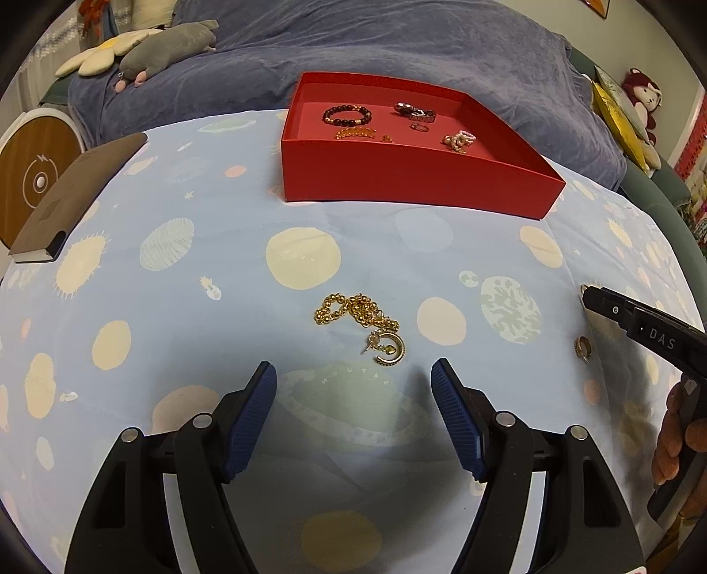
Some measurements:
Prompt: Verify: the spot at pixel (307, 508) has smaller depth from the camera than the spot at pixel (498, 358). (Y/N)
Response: Y

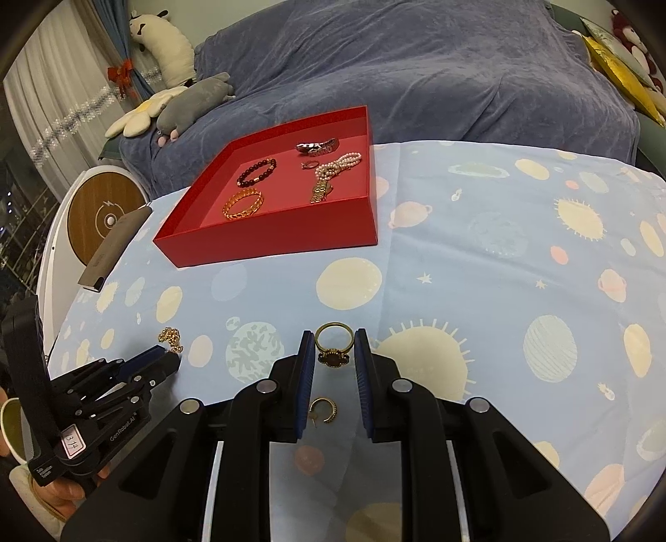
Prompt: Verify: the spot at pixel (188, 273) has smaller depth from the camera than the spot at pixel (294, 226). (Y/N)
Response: N

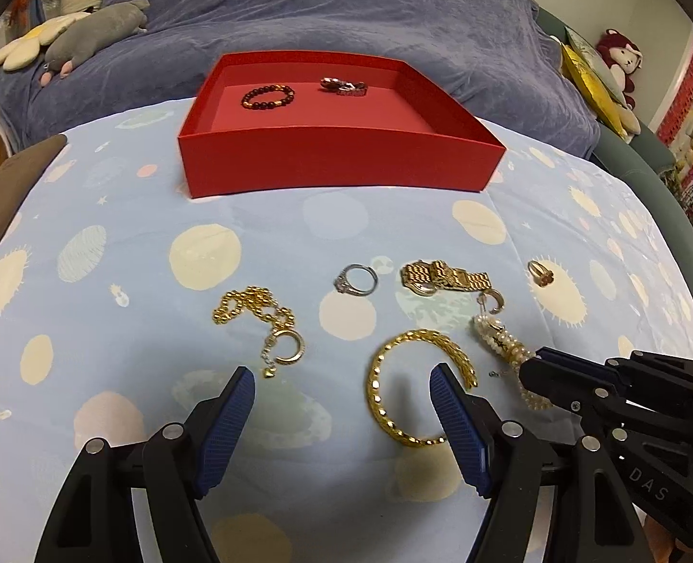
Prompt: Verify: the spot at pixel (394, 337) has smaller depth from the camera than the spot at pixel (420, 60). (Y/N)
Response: Y

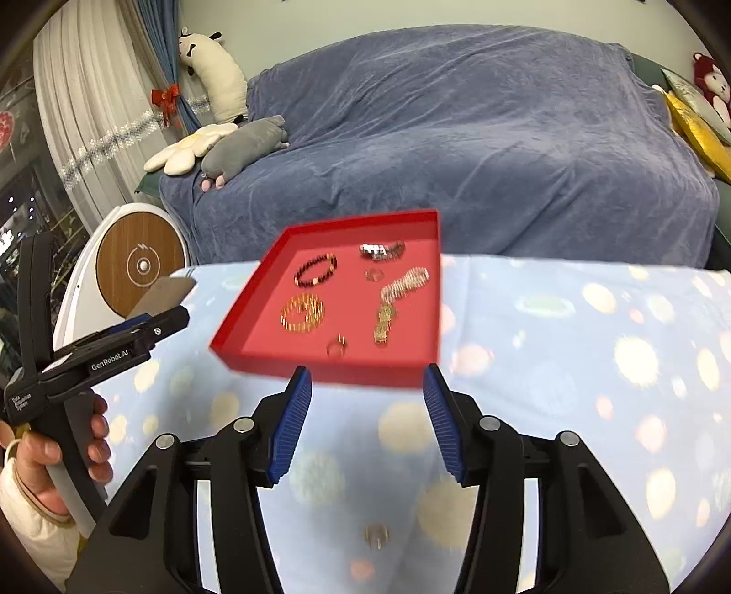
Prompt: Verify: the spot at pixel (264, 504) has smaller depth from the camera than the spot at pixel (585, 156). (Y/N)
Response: Y

